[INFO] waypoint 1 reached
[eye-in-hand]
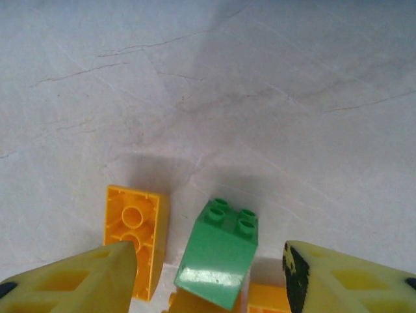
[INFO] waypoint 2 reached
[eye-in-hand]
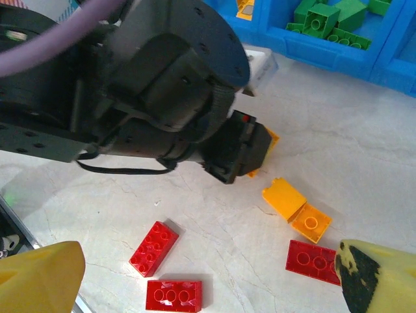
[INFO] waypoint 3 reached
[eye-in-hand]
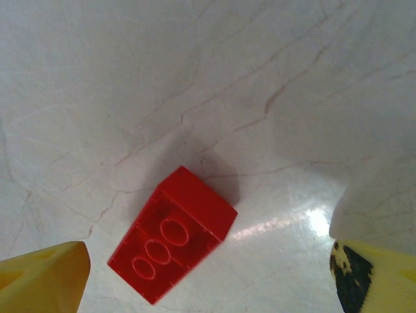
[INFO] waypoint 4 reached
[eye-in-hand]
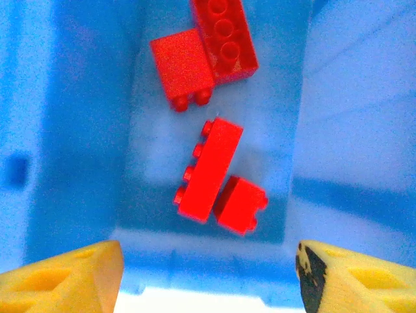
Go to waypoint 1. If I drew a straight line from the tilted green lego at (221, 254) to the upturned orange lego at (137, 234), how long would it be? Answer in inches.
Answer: 2.0
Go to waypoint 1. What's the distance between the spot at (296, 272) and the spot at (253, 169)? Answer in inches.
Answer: 2.8
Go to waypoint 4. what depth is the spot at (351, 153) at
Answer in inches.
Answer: 5.2
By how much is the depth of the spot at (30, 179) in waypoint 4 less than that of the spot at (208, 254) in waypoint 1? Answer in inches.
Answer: 1.8
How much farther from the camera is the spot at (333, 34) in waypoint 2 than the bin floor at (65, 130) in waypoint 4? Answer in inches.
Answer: 10.0
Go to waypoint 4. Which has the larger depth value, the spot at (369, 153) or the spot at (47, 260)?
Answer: spot at (369, 153)
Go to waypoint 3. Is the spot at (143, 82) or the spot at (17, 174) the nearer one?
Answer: spot at (143, 82)
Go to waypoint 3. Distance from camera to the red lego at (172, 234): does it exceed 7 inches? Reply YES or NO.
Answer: NO.
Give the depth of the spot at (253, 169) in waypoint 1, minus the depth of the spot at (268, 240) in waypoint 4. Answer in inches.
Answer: -1.9
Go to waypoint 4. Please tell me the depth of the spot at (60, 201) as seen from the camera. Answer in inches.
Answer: 3.8
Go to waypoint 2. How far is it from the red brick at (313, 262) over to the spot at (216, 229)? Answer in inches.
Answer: 4.7
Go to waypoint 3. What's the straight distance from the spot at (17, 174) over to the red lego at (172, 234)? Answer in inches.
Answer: 5.3
